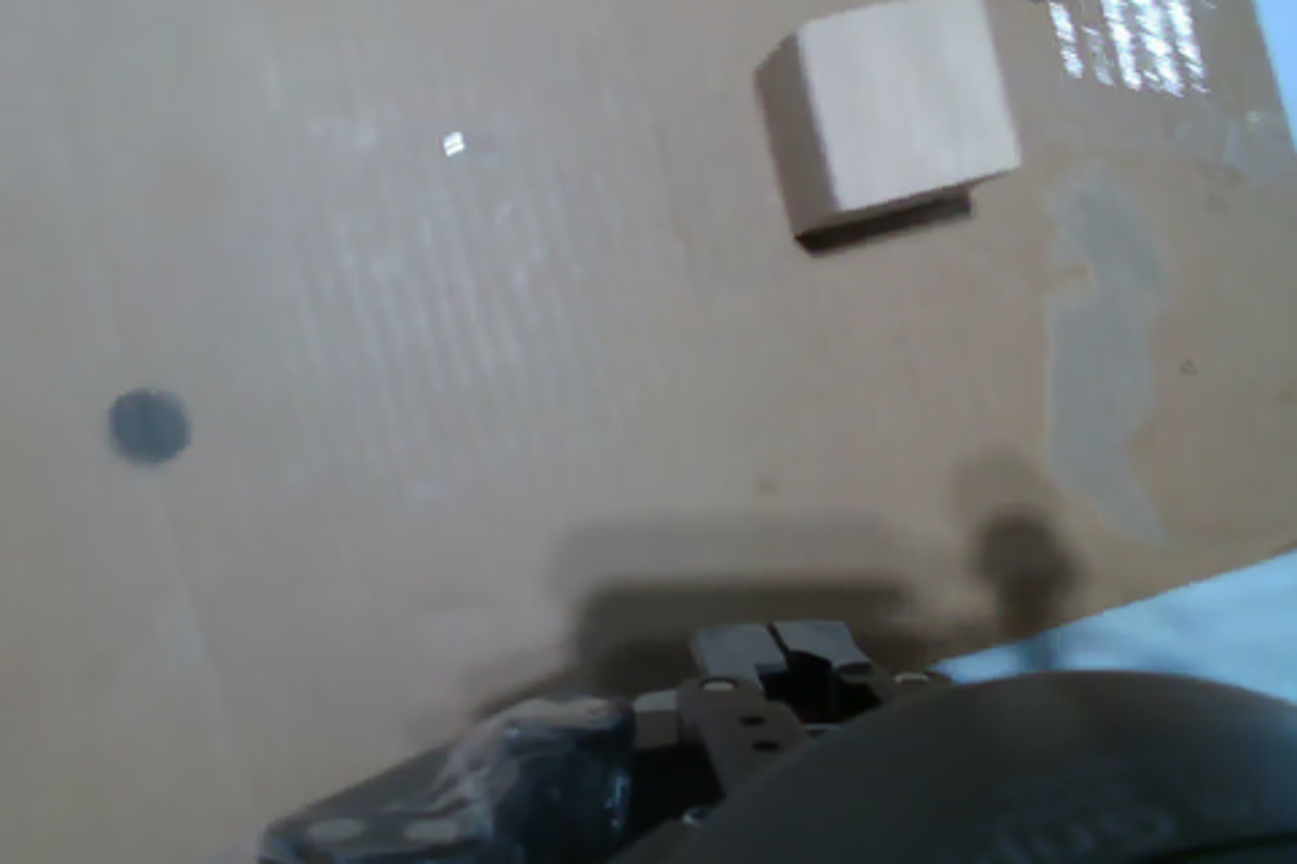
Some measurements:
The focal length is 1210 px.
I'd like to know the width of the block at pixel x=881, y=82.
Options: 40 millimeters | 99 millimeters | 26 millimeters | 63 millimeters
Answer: 63 millimeters
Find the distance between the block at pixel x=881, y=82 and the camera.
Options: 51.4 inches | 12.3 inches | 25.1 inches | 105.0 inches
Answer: 12.3 inches
